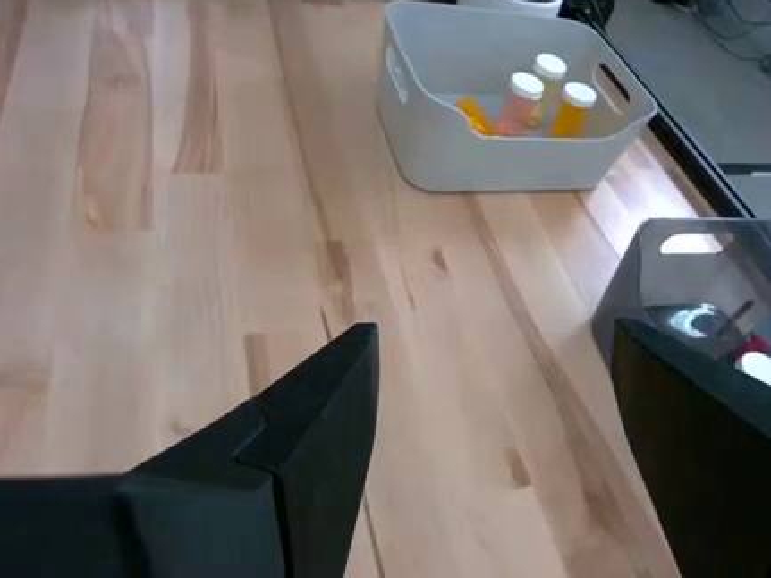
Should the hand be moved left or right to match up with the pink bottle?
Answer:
right
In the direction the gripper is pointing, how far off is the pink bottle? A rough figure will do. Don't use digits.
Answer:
thirty-seven centimetres
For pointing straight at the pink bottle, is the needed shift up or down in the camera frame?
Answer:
up
